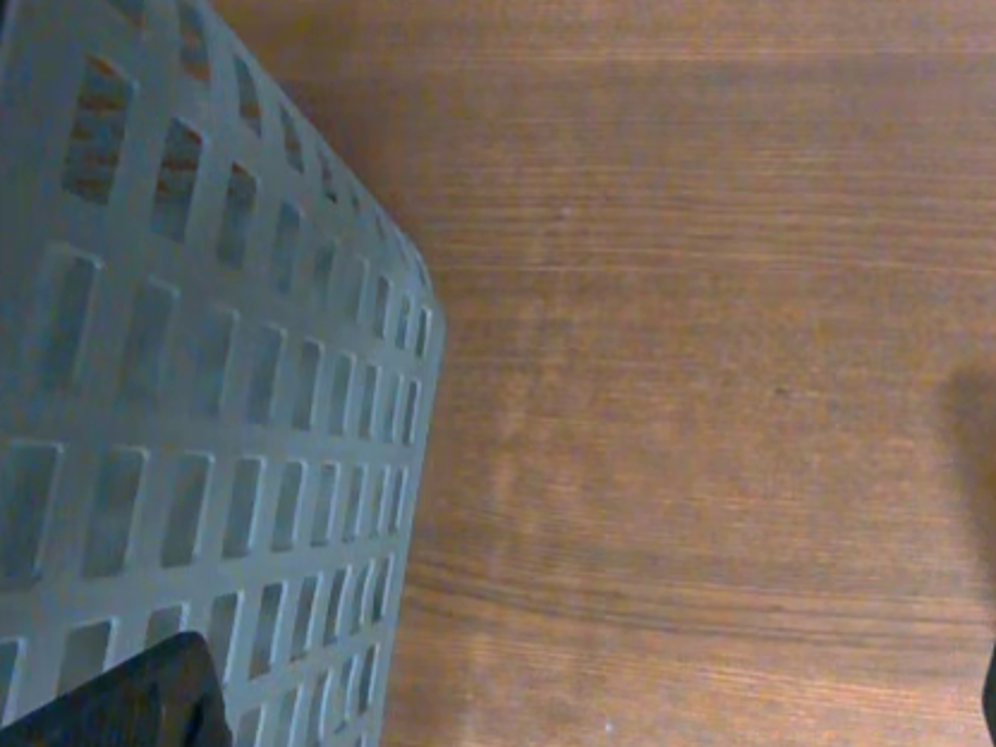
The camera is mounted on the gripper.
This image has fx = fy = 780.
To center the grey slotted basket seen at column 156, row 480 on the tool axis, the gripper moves 10 cm to the left and 2 cm down.
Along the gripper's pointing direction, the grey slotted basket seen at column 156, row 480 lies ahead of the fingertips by 8 cm.
